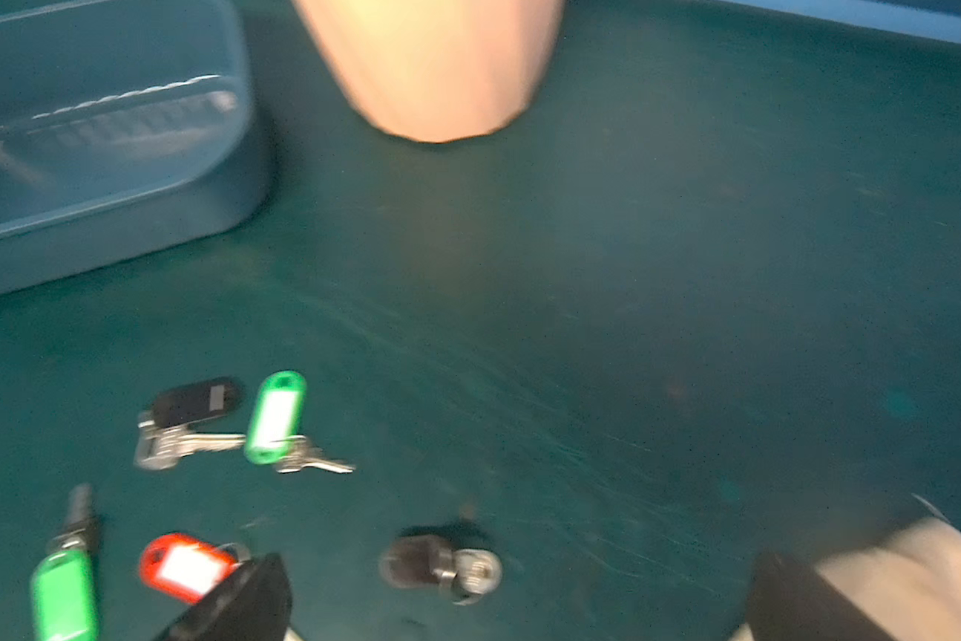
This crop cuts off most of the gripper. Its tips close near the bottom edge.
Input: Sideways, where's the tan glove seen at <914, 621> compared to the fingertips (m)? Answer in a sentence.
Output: The arm's lateral step to align the jaws with the tan glove seen at <914, 621> is 0.195 m to the right.
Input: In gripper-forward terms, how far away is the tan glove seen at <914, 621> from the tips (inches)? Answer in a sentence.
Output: Along the gripper's pointing direction, the tan glove seen at <914, 621> lies ahead of the fingertips by 3.8 in.
